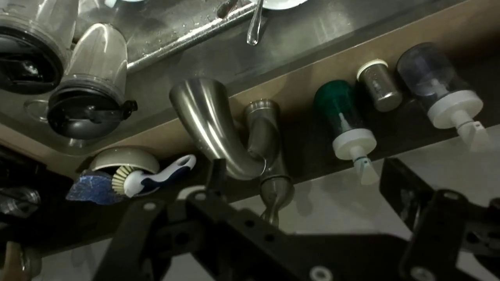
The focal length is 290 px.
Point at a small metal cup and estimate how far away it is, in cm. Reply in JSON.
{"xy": [379, 86], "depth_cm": 40.2}
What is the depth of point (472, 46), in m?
0.422
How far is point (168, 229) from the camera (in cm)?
10.9
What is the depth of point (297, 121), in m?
0.526
